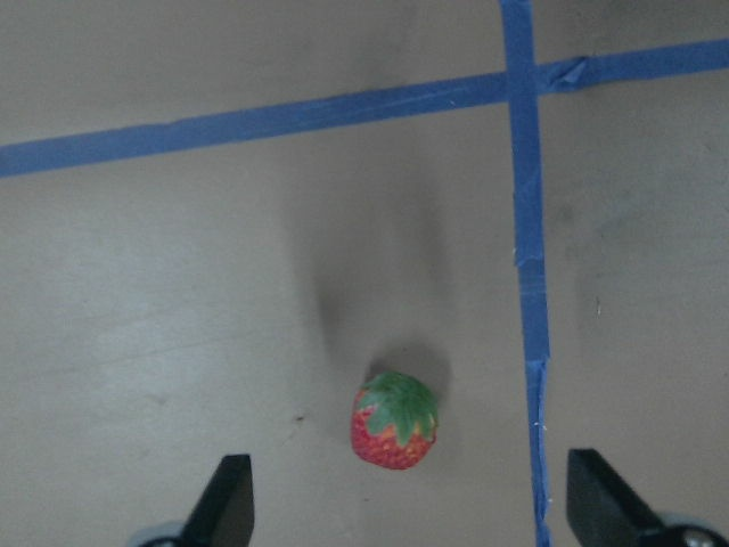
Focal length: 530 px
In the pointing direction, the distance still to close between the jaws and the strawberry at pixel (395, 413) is 16 mm.
